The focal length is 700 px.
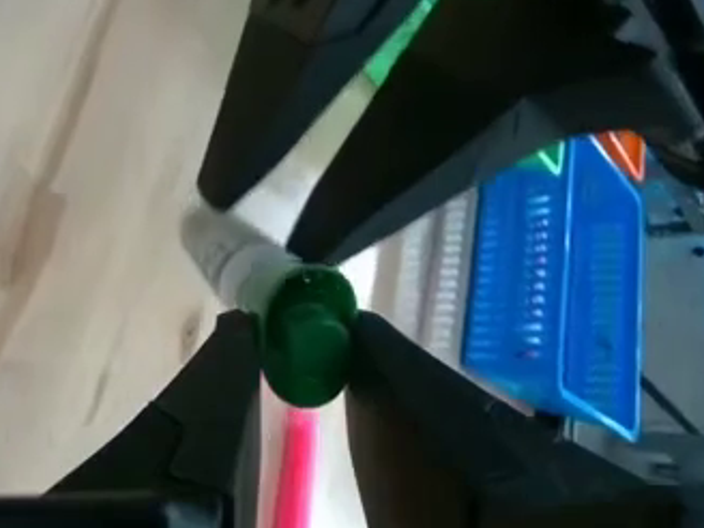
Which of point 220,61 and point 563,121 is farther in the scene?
point 220,61

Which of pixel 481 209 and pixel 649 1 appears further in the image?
pixel 481 209

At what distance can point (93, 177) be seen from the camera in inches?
8.31

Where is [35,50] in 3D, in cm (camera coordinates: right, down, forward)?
(-9.5, -6.4, 19.7)

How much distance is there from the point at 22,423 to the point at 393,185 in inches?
4.95

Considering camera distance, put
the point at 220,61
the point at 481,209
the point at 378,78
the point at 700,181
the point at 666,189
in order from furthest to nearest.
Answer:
the point at 666,189, the point at 481,209, the point at 378,78, the point at 220,61, the point at 700,181

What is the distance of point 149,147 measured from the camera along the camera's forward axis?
9.05 inches

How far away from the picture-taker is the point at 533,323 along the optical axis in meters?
0.363

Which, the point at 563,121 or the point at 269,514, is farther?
the point at 269,514

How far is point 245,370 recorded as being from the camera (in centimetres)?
8.3

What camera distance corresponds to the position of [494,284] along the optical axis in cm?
38.8

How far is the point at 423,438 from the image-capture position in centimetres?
7.5

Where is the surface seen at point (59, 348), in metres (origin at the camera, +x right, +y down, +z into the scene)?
(-0.086, 0.025, 0.197)

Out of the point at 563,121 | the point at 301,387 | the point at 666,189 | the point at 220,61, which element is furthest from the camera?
the point at 666,189

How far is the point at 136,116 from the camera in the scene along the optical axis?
226mm

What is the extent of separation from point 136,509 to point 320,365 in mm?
66

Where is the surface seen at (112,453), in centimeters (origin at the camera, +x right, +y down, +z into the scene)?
(-2.2, 1.7, 6.2)

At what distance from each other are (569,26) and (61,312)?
0.153 metres

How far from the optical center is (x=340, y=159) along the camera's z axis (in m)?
0.152

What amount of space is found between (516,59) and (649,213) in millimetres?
3751

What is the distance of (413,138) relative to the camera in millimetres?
144
